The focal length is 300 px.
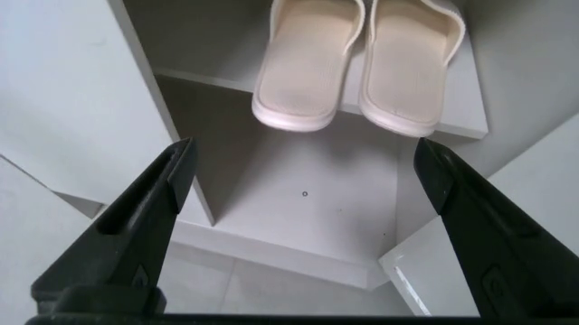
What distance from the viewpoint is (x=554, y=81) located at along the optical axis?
0.572ft

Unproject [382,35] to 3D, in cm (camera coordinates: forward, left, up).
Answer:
(29.1, -9.3, 12.5)

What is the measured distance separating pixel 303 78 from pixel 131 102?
14.0cm

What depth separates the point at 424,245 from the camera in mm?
302

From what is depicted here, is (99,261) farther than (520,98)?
No

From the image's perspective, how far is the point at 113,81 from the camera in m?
0.201

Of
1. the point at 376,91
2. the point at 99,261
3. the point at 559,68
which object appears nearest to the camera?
the point at 99,261

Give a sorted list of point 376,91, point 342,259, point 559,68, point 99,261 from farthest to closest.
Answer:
point 342,259, point 376,91, point 559,68, point 99,261

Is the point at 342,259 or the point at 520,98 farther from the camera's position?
the point at 342,259

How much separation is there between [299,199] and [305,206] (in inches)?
0.56

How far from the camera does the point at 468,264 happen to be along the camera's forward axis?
91 mm

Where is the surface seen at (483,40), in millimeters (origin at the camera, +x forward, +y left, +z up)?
(278, -186, 116)

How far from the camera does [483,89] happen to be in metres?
0.257

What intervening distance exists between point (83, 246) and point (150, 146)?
209 mm

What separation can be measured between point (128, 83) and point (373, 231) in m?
0.368

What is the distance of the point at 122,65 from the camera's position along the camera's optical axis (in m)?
0.185

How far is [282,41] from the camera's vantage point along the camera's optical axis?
0.286m

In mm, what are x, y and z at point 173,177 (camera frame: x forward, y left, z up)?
(100, 39, -5)

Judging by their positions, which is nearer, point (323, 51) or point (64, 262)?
point (64, 262)

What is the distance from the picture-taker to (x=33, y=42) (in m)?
0.188

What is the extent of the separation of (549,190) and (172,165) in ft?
0.716

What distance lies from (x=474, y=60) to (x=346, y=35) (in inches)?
5.06

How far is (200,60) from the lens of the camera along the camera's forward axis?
11.65 inches
